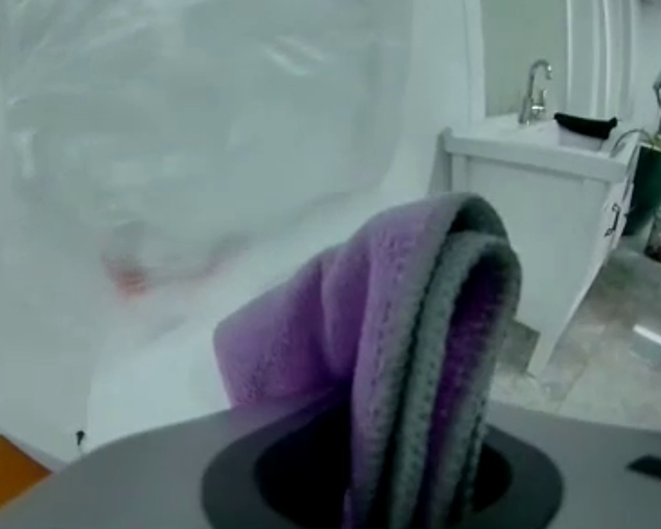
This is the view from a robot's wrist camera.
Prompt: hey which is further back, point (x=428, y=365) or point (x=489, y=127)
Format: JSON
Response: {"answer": "point (x=489, y=127)"}

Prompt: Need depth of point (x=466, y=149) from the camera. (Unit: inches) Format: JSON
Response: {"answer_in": 26.6}

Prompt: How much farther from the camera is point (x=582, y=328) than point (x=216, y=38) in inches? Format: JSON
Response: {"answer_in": 17.3}

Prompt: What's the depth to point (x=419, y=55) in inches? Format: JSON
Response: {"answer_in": 23.0}

